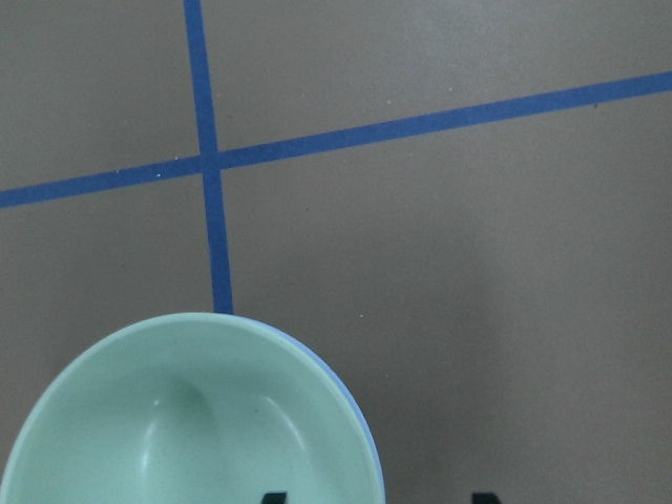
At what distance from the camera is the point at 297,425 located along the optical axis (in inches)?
8.71

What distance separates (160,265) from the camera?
254mm

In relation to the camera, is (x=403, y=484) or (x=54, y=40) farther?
(x=54, y=40)

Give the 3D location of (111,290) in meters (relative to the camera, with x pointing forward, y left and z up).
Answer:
(0.255, 0.118, -0.021)

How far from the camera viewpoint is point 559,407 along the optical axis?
222mm

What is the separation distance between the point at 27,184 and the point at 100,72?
75 millimetres

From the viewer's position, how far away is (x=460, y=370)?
0.230 meters

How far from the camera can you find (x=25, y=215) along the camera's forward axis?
26.7cm

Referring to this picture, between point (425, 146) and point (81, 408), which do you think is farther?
point (425, 146)

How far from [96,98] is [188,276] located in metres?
0.118

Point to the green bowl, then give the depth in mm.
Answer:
(189, 420), 225 mm

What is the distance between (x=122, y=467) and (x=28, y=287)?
0.371 ft

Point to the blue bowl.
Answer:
[360, 420]

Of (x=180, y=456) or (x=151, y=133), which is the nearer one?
(x=180, y=456)

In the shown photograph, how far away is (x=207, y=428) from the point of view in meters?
0.226

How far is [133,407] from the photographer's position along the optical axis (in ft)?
0.712

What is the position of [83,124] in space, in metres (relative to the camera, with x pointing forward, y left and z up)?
(0.271, 0.142, 0.071)

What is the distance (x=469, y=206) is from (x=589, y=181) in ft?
0.193

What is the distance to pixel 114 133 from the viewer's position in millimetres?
268
